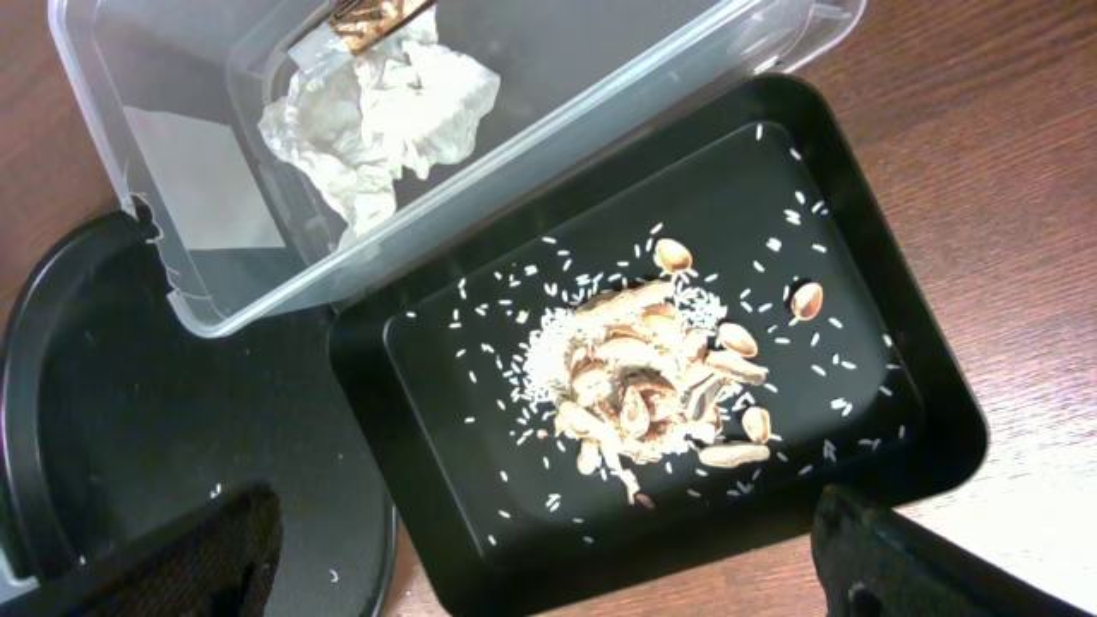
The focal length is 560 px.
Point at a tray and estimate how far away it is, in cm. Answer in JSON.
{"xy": [748, 161], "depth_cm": 27.1}
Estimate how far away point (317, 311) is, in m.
0.353
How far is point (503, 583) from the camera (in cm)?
32.6
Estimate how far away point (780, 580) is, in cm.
28.1
